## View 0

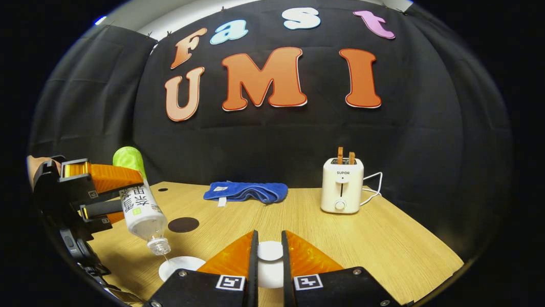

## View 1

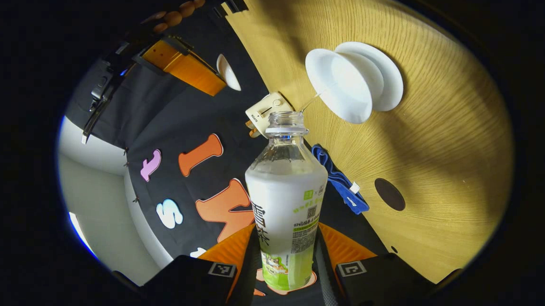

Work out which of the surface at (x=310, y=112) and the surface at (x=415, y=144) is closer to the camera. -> surface at (x=415, y=144)
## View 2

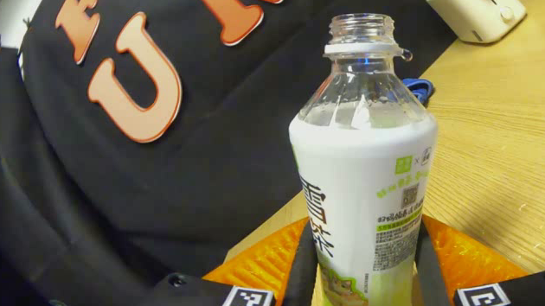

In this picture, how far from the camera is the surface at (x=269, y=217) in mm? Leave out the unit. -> 729
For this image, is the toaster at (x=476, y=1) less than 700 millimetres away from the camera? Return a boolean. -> true
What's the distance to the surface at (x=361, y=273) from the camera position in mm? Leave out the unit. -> 108
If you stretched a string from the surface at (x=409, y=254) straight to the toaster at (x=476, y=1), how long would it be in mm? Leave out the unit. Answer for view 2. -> 512
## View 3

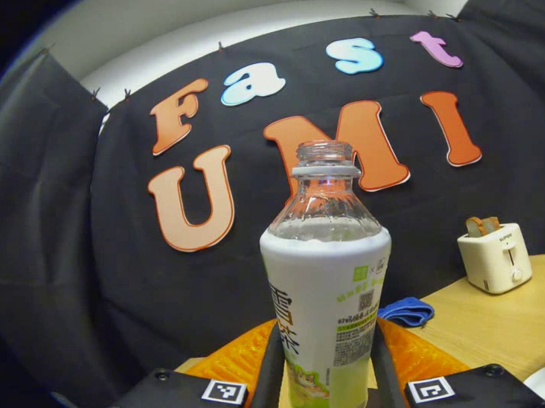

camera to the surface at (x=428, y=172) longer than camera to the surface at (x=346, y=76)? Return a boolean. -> false
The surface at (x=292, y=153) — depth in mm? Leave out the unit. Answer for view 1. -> 94
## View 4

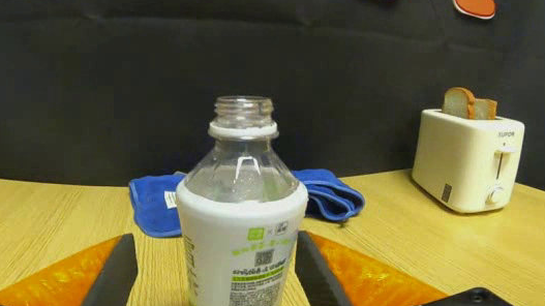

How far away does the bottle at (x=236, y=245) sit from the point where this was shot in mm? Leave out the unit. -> 125
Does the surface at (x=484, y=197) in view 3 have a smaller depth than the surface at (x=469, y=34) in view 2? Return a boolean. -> false
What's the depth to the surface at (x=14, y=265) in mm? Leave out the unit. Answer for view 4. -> 249
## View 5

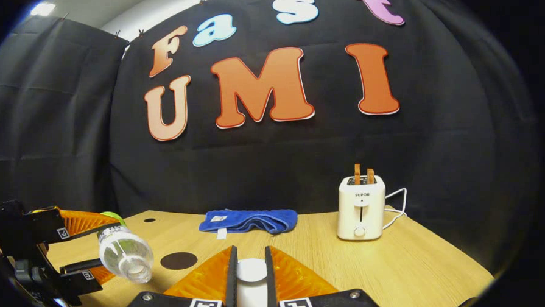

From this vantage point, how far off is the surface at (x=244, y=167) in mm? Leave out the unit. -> 671
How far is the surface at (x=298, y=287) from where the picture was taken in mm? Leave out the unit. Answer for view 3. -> 86
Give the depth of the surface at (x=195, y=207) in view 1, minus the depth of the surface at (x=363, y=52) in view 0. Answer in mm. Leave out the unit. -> 225
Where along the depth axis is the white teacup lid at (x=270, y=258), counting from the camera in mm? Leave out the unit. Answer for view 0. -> 99
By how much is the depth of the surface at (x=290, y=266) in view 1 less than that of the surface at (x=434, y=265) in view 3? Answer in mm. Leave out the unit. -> 458
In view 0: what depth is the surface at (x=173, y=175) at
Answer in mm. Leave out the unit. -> 760
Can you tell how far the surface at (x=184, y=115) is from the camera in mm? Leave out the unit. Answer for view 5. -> 713
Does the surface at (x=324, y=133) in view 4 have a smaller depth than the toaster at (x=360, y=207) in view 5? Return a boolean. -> false
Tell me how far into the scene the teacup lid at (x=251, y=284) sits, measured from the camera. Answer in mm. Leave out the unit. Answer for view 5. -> 95
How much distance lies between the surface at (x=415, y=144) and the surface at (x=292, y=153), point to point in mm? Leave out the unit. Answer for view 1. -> 141
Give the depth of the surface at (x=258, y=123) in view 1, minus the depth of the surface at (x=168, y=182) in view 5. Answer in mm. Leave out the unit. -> -204
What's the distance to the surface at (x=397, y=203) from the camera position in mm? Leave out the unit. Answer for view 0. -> 507
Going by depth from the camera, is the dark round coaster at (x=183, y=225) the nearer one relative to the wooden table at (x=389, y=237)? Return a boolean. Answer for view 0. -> false
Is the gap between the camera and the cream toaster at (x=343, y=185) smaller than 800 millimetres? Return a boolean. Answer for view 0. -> true
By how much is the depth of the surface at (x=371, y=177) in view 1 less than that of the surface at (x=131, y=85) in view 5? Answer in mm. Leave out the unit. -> 542
